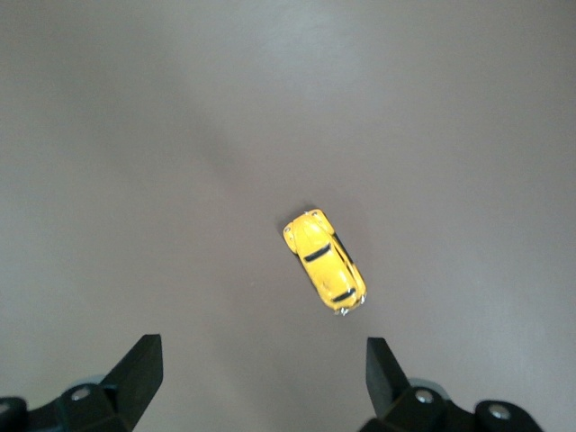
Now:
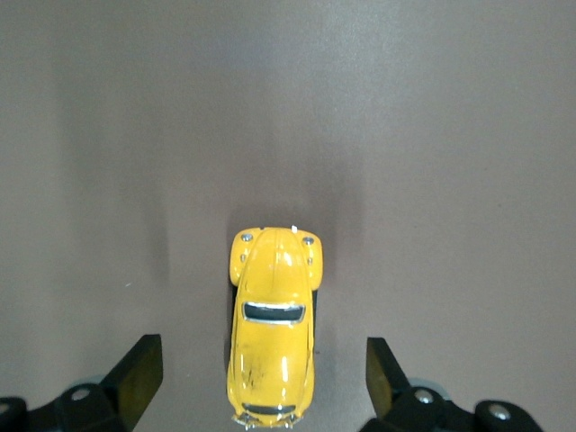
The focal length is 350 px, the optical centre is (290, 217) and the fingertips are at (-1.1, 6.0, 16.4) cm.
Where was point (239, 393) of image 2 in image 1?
[326, 295]
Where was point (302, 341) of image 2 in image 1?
[338, 257]
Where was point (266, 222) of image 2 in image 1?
[292, 217]
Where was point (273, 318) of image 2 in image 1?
[319, 255]
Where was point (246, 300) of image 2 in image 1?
[303, 255]
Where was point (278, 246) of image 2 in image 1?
[302, 224]
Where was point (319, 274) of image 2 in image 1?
[329, 225]
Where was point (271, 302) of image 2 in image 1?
[314, 250]
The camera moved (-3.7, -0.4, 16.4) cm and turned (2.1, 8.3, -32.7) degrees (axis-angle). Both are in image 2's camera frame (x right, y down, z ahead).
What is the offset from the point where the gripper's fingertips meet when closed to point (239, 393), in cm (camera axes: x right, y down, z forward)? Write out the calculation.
Same point in image 1: (326, 295)
Lens distortion: small
Corrected for the turn = (326, 295) rotated by (-2.1, -8.3, 32.7) degrees = (226, 301)
Disparity in y = 301 - 393 = -92 px
Pixels from centre = 301 - 217 = 84 px
Depth = (focal length * move down - pixels from centre * move ahead) / disparity = (350 * (-0.4) - 84 * 16.4) / (-92) = (-140 - 1377.6) / (-92) = -1517.6 / (-92) = 16.5 cm
Right of the camera = (x - centre x) * depth / focal length = (239 - 290) * 16.5 / 350 = -2.4 cm
Down from the camera = (y - centre y) * depth / focal length = (393 - 217) * 16.5 / 350 = 8.3 cm
From the fingertips = (right, down, depth) - fingertips = (-2.4, 8.3, 16.5) - (-1.1, 6.0, 16.4) = (-1.3, 2.3, 0.1) cm
Is that point where the fingertips would close? no
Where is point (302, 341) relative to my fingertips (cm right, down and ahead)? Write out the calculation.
Same point in image 1: (338, 257)
Lens distortion: small
Corrected for the turn = (338, 257) rotated by (-2.1, -8.3, 32.7) degrees = (257, 275)
Disparity in y = 275 - 341 = -66 px
Pixels from centre = 275 - 217 = 58 px
Depth = (focal length * move down - pixels from centre * move ahead) / disparity = (350 * (-0.4) - 58 * 16.4) / (-66) = (-140 - 951.2) / (-66) = -1091.2 / (-66) = 16.5 cm
Right of the camera = (x - centre x) * depth / focal length = (302 - 290) * 16.5 / 350 = 0.6 cm
Down from the camera = (y - centre y) * depth / focal length = (341 - 217) * 16.5 / 350 = 5.8 cm
From the fingertips = (right, down, depth) - fingertips = (0.6, 5.8, 16.5) - (-1.1, 6.0, 16.4) = (1.7, -0.2, 0.1) cm
Is that point where the fingertips would close? yes
